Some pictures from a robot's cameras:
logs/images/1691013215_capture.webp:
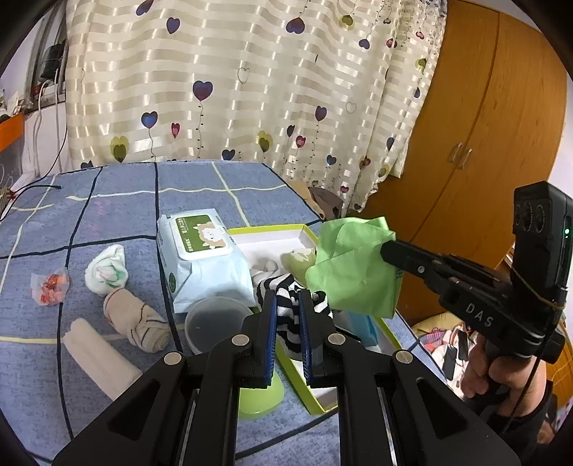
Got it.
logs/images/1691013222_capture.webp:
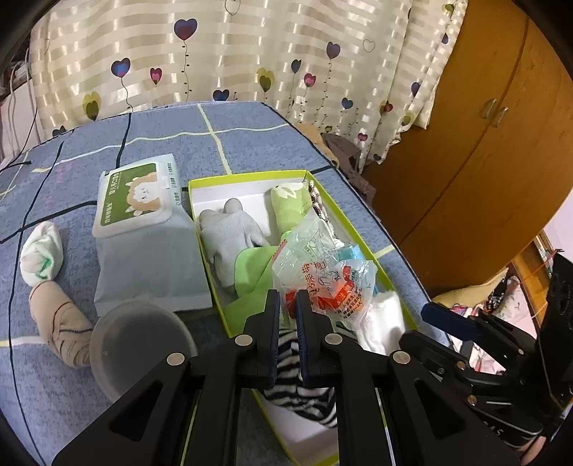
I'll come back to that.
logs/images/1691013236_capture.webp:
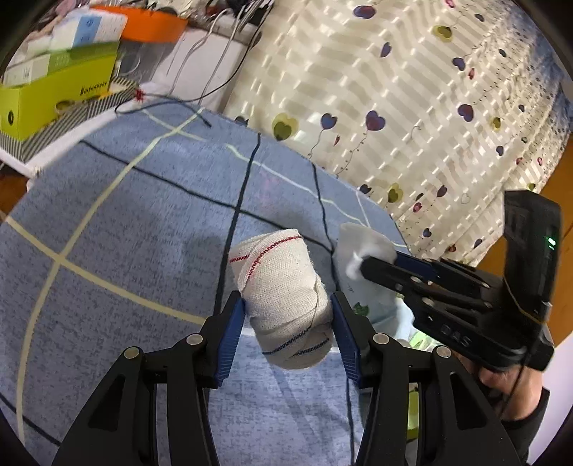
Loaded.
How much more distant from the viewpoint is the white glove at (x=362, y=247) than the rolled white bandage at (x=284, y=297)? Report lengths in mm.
65 mm

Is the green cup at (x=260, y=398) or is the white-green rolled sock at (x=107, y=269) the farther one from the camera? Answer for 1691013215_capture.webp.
the white-green rolled sock

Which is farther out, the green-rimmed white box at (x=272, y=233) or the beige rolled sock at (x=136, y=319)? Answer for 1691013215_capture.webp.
the green-rimmed white box

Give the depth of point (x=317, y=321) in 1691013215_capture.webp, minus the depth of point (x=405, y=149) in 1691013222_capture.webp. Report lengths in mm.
-712 mm

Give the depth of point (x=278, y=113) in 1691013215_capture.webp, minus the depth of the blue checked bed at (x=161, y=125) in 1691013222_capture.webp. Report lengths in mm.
305 mm

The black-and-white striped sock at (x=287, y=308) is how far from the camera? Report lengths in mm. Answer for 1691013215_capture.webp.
123 mm

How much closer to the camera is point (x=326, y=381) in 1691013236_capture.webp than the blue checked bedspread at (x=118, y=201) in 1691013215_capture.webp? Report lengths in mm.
142 mm

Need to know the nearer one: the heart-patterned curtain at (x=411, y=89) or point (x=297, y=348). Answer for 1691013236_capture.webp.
point (x=297, y=348)

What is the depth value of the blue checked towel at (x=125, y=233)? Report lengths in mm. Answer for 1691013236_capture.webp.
180 mm

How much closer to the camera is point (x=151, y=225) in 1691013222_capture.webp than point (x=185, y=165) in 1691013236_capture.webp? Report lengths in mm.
160 mm

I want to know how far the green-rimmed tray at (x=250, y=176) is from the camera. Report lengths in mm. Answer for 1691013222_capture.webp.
244 mm

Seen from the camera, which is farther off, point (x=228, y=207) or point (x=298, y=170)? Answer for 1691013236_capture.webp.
point (x=298, y=170)

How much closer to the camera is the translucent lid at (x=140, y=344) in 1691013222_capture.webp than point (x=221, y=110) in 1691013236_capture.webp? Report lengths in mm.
395 mm

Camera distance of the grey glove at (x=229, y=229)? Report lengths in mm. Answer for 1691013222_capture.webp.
168 mm

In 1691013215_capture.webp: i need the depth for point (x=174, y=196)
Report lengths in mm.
411 mm

